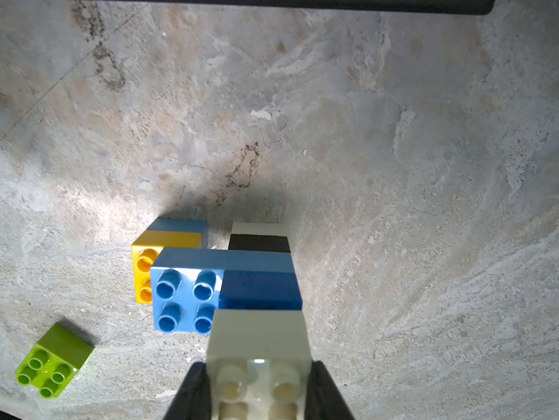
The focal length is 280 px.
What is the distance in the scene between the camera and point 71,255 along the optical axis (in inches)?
6.77

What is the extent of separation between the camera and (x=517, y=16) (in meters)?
0.164

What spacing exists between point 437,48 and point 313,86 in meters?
0.069

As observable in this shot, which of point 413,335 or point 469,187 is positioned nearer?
point 469,187

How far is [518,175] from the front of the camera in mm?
195

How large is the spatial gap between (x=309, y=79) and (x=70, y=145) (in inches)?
5.52

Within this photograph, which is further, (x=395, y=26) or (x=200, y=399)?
(x=395, y=26)

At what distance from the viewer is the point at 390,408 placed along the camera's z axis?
25.0cm

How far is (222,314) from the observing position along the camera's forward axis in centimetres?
9.0

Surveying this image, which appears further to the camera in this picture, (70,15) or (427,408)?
(427,408)

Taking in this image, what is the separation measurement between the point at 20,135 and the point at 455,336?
1.065 ft

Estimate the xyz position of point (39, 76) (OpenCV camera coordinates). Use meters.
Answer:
(-0.129, -0.066, 0.139)

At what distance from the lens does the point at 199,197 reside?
171 mm

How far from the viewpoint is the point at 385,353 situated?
0.229m

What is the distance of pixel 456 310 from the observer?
0.224m

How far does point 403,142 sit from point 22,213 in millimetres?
237

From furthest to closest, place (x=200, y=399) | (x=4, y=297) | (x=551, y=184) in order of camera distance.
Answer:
(x=551, y=184)
(x=4, y=297)
(x=200, y=399)

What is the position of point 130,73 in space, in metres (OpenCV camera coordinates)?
(-0.080, -0.068, 0.145)

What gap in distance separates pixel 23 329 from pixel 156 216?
0.434 feet

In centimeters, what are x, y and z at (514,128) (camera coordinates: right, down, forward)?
(14.0, -4.5, 18.4)

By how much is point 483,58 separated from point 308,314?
7.09 inches

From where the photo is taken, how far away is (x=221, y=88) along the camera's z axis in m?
0.154

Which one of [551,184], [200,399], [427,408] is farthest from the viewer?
[427,408]
